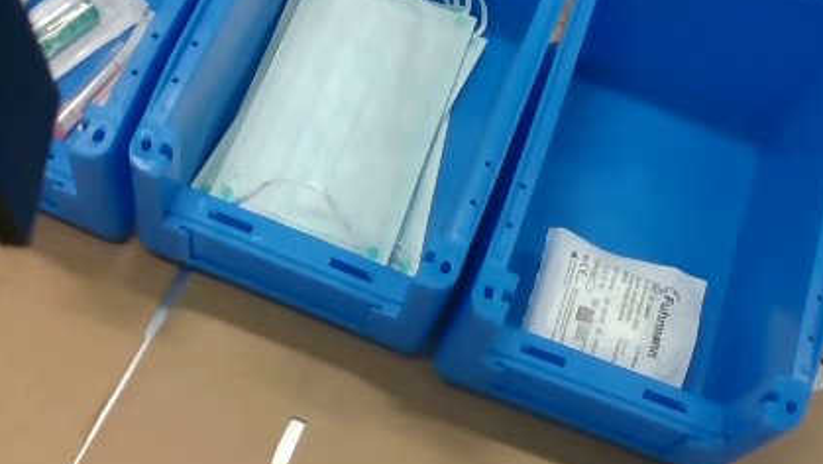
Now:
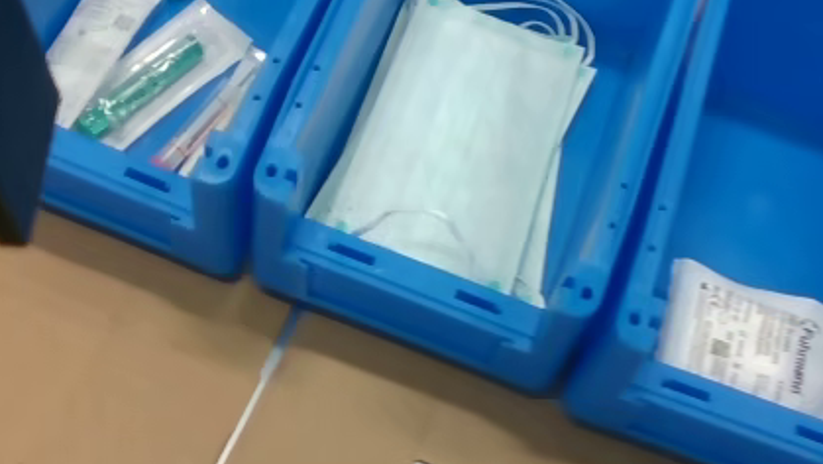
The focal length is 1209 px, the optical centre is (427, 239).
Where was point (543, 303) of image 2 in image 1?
[415, 271]
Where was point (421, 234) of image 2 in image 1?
[304, 202]
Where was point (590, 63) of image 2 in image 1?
[481, 34]
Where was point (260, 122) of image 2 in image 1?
[136, 97]
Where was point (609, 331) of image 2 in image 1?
[467, 302]
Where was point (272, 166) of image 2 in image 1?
[146, 140]
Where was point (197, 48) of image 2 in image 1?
[93, 11]
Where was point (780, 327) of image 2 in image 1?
[643, 294]
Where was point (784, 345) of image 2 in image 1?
[645, 311]
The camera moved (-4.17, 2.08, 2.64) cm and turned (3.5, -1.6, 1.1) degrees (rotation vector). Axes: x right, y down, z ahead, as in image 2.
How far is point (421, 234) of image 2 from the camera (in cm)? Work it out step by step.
Same point in image 1: (304, 202)
Lens distortion: small
Without the rotation = (304, 202) rotated by (-3.5, 1.6, -1.1) degrees = (338, 278)
Disparity in x = 338 - 421 = -83 px
Pixels from centre = 338 - 427 = -89 px
Depth = (focal length * move right - pixels from centre * move ahead) / disparity = (1209 * (-4.17) - (-89) * 2.64) / (-83) = (-5041.53 - (-234.96)) / (-83) = -4806.57 / (-83) = 57.9 cm
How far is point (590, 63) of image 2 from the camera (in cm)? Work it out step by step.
Same point in image 1: (481, 34)
Lens distortion: small
Without the rotation = (481, 34) rotated by (-3.5, 1.6, -1.1) degrees = (511, 108)
Disparity in x = 511 - 590 = -79 px
Pixels from centre = 511 - 427 = 84 px
Depth = (focal length * move right - pixels from centre * move ahead) / disparity = (1209 * (-4.17) - 84 * 2.64) / (-79) = (-5041.53 - 221.76) / (-79) = -5263.29 / (-79) = 66.6 cm
